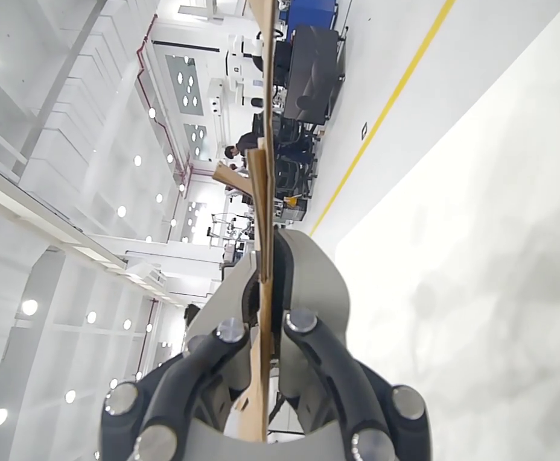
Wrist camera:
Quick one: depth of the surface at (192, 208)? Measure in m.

7.1 m

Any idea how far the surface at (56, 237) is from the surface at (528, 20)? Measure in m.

5.3 m

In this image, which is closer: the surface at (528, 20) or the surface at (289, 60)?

the surface at (528, 20)

